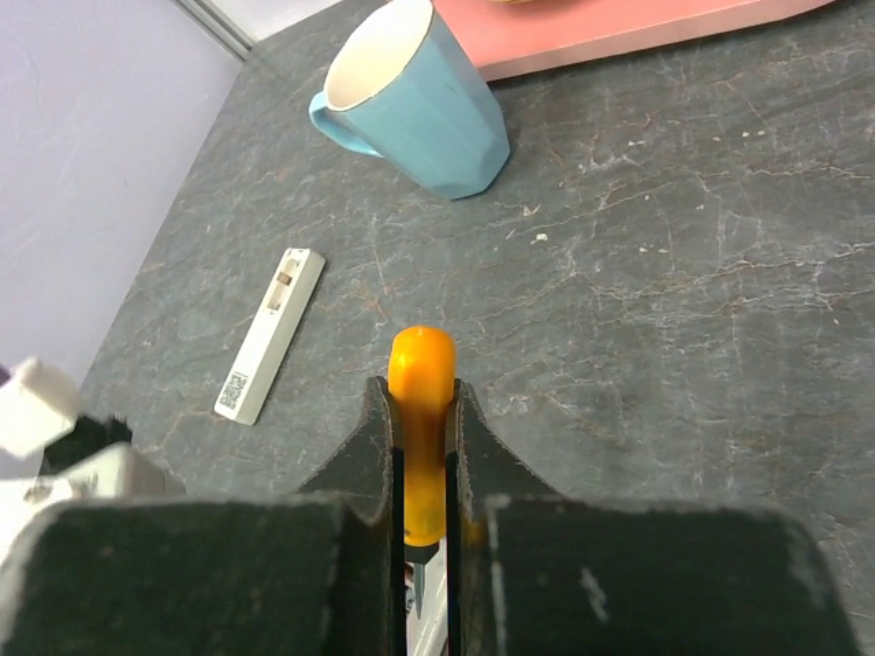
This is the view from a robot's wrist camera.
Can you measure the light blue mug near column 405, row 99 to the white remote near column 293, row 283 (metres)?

Straight line: 0.192 metres.

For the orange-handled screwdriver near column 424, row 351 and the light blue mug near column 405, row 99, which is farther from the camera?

Probably the light blue mug.

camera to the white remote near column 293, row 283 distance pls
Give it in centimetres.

43.0 centimetres or so.

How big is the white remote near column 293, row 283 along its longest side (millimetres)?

I'd say 147 millimetres.

